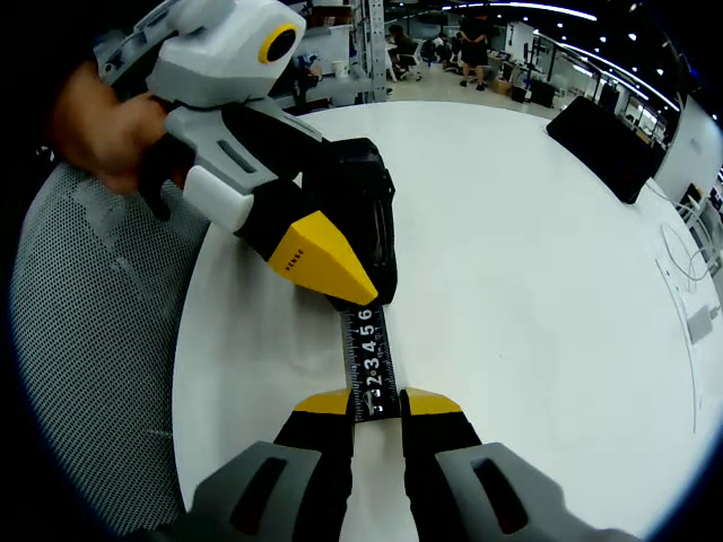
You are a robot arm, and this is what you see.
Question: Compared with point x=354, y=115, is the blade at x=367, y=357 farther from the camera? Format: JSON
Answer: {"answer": false}

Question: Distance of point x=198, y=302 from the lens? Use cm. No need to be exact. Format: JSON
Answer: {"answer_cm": 17}

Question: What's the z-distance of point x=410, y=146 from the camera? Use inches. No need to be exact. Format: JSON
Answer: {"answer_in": 11}

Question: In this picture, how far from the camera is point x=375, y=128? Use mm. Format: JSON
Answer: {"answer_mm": 308}

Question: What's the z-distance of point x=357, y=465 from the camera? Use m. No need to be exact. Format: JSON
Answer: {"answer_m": 0.10}

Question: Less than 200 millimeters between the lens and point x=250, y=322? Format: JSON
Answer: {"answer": true}

